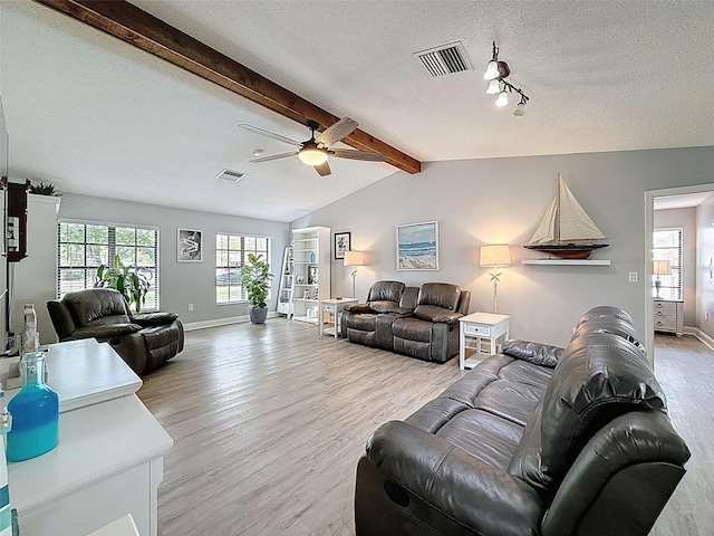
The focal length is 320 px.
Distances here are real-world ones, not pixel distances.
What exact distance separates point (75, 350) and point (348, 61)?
2.75m

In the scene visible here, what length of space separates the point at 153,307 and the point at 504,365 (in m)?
6.05

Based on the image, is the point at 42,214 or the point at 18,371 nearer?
the point at 18,371

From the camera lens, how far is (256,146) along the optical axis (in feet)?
14.1

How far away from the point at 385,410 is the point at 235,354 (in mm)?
2687

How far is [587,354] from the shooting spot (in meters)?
1.19

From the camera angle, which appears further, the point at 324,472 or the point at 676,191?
the point at 676,191

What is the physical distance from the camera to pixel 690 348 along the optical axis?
15.8 feet

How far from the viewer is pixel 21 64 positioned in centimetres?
250

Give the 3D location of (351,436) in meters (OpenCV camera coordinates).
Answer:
(-0.04, 1.29, 2.49)

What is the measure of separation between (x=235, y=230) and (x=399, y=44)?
19.2 ft

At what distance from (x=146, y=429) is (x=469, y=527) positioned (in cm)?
113

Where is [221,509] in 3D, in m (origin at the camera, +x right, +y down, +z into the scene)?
(-0.73, 1.31, 1.76)

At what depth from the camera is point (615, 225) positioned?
3965mm

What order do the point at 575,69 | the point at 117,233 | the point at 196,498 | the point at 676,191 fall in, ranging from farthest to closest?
the point at 117,233, the point at 676,191, the point at 575,69, the point at 196,498

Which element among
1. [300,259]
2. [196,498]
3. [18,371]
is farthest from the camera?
[300,259]

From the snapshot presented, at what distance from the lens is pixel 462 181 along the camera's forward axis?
514cm

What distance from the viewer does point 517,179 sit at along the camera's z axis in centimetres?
462

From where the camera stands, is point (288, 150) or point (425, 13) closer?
point (425, 13)

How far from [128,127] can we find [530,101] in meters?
4.13

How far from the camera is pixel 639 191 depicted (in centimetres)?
380

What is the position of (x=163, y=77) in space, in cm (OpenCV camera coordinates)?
(-171, -168, 287)

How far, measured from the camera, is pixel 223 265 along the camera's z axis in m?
7.13
